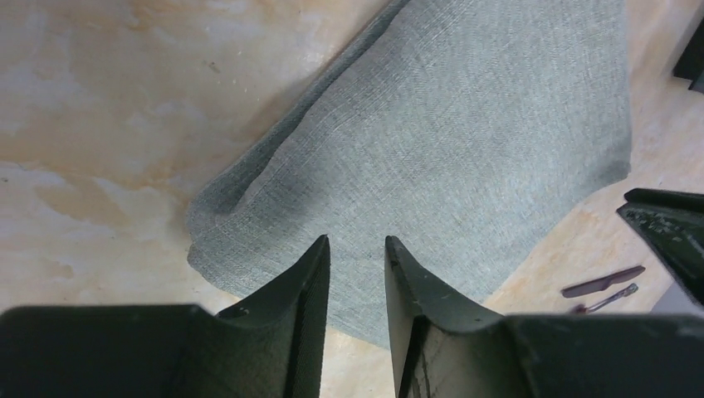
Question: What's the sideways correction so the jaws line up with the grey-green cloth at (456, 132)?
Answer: right: 5.5 cm

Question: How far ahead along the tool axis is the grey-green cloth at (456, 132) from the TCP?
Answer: 7.6 cm

